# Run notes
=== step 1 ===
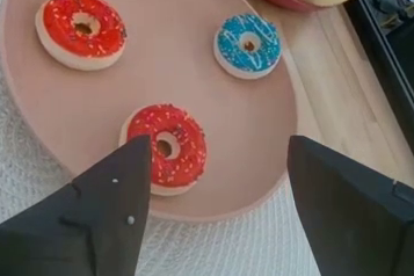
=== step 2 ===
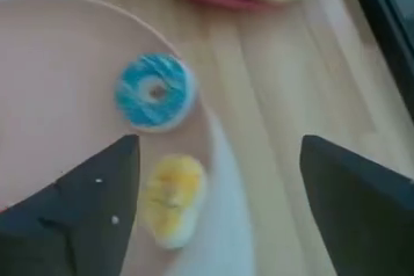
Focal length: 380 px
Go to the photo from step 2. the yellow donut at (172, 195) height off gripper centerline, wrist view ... down: 61 mm
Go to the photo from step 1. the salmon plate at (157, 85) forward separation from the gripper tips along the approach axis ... 125 mm
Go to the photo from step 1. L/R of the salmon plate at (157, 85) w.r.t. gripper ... left
